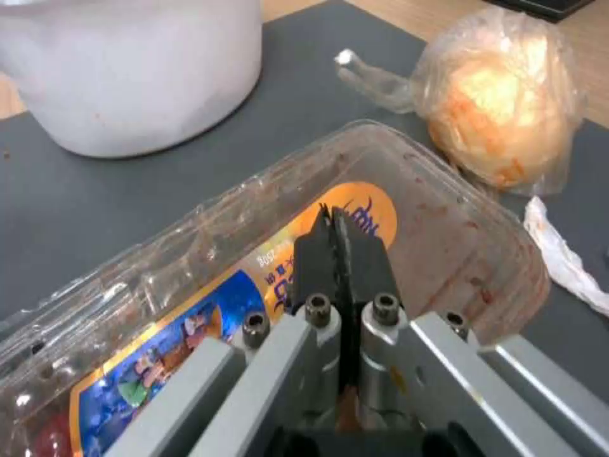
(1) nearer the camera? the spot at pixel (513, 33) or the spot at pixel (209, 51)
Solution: The spot at pixel (513, 33).
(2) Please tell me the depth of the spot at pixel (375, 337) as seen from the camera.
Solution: ~9.1 cm.
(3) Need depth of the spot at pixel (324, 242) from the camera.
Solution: ~12.6 cm.
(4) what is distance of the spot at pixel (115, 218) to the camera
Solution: ~20.2 cm.
